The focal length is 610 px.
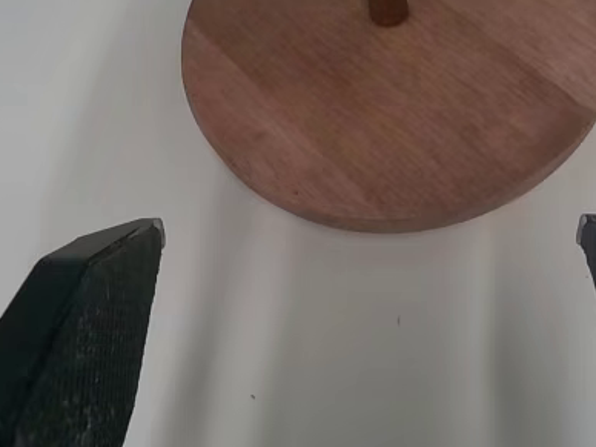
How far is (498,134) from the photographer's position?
167mm

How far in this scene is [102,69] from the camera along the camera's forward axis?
0.22m

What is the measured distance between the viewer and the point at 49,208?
0.678ft

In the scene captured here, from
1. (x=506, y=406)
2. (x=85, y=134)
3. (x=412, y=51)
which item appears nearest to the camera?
(x=506, y=406)

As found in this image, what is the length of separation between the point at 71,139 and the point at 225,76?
0.06 meters

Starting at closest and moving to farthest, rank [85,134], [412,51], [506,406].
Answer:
[506,406] < [412,51] < [85,134]

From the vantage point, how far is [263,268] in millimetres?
182

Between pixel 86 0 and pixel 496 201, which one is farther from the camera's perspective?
pixel 86 0

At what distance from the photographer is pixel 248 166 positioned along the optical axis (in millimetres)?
185

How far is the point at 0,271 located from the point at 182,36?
99 mm

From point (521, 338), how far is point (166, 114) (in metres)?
0.13

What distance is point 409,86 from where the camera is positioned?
17.9 centimetres

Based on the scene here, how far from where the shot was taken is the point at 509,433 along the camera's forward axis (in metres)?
0.15

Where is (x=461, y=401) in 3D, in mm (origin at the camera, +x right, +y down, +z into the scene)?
(42, 46, 158)

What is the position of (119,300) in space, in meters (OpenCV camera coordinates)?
(-0.024, 0.010, 0.085)

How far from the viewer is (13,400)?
0.06 meters

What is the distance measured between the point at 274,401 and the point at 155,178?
0.08 metres

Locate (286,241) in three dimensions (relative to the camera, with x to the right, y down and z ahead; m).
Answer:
(-0.003, 0.005, 0.183)

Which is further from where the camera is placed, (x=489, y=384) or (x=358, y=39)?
(x=358, y=39)

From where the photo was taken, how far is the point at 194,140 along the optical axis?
0.664ft

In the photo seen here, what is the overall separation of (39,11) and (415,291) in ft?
0.61

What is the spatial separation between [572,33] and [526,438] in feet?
0.38

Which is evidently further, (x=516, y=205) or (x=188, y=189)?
(x=188, y=189)
